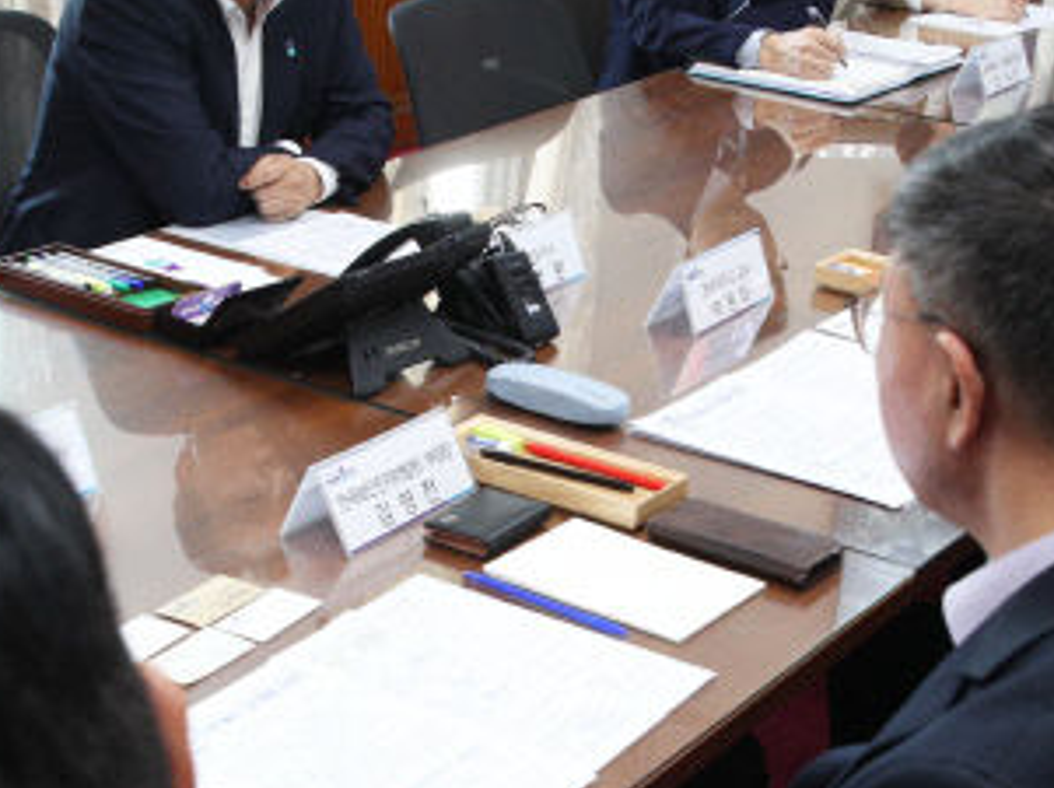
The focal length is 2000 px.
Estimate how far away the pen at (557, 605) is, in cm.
177.5
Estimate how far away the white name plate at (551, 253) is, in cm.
260.9
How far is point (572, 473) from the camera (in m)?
1.98
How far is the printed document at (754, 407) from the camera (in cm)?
218.9
